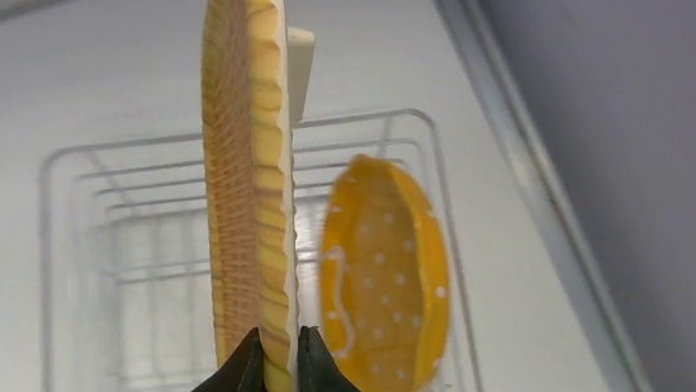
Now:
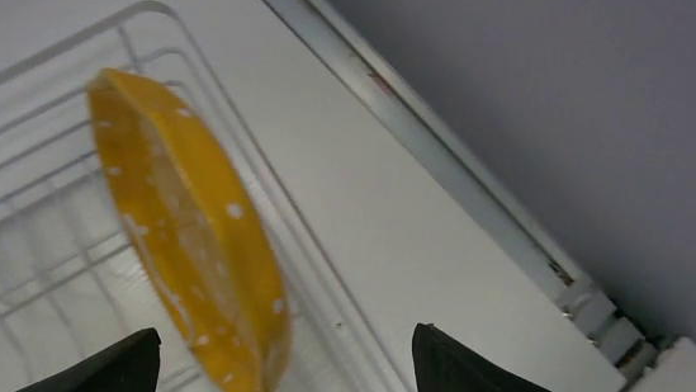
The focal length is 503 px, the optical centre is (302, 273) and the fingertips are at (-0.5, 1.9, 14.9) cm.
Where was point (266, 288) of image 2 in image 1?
[436, 348]
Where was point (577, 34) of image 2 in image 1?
out of view
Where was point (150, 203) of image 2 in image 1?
[347, 240]
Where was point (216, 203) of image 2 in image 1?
[433, 284]
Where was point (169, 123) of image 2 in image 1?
[422, 220]
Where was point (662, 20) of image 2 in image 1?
out of view
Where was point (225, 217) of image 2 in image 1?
[434, 295]
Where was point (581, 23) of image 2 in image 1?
out of view
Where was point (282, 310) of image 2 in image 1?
[437, 366]
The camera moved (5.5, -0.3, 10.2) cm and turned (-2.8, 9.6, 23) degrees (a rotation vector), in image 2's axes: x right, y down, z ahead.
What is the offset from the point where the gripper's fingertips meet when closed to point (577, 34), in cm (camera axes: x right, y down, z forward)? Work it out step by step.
In image 1: out of view, so can't triangulate
Depth ≈ 28.6 cm
Right of the camera ≈ 15.8 cm
Down from the camera ≈ -13.8 cm
From the fingertips = (right, down, depth) - fingertips = (15.8, -13.8, 28.6) - (-0.5, 1.9, 14.9) = (16.3, -15.7, 13.7) cm
Between the fingers? no
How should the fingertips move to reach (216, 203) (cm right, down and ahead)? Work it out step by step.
In image 1: (433, 284)
Lens distortion: small
Corrected for the turn = (433, 284) rotated by (2.8, -9.6, -23) degrees = (338, 226)
Disparity in x = 338 - 216 = 122 px
Pixels from centre = 338 - 302 = 36 px
Depth = (focal length * move right - pixels from centre * move ahead) / disparity = (503 * 5.5 - 36 * 10.2) / 122 = (2766.5 - 367.2) / 122 = 2399.3 / 122 = 19.7 cm
Right of the camera = (x - centre x) * depth / focal length = (216 - 302) * 19.7 / 503 = -3.4 cm
Down from the camera = (y - centre y) * depth / focal length = (203 - 273) * 19.7 / 503 = -2.7 cm
From the fingertips = (right, down, depth) - fingertips = (-3.4, -2.7, 19.7) - (-0.5, 1.9, 14.9) = (-2.9, -4.6, 4.8) cm
Between the fingers? no
